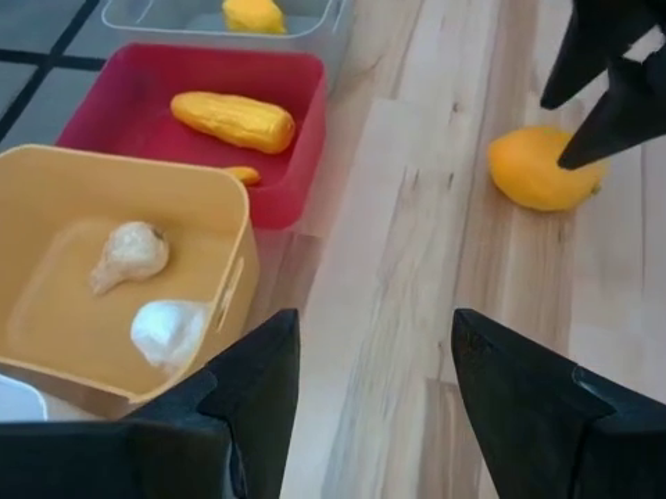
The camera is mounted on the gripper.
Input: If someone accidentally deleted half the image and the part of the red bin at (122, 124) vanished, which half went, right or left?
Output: left
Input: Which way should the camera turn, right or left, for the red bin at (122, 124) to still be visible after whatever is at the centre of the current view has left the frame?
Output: left
